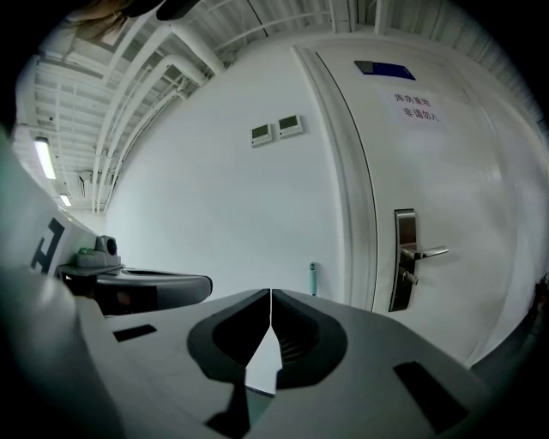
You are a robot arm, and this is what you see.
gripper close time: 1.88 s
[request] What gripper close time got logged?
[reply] The logged gripper close time is 1.88 s.
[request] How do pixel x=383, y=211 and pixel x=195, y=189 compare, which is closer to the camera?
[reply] pixel x=383, y=211
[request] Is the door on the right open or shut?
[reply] The door looks shut.
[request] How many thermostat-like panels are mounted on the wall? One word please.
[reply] Two
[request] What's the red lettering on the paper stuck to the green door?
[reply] The door is white, not green, and the lettering on it looks like Chinese characters.
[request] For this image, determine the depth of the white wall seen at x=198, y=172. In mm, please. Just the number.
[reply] 583
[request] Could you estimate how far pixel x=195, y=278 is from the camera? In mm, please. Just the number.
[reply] 97
